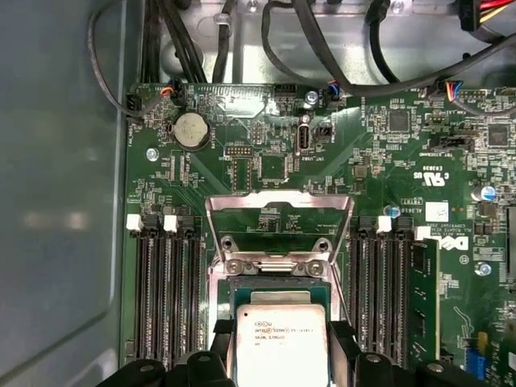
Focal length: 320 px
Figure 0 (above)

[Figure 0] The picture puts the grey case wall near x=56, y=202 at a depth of 5.3 in.
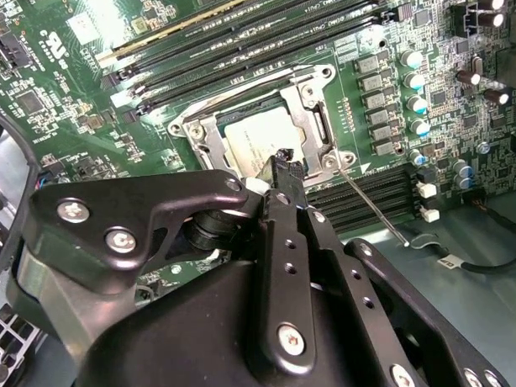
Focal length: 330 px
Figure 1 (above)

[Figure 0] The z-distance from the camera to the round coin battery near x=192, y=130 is 7.3 in.
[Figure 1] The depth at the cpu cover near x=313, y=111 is 7.7 in.
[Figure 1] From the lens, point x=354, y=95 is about 7.6 in away.
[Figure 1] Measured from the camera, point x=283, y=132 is 7.7 in away.
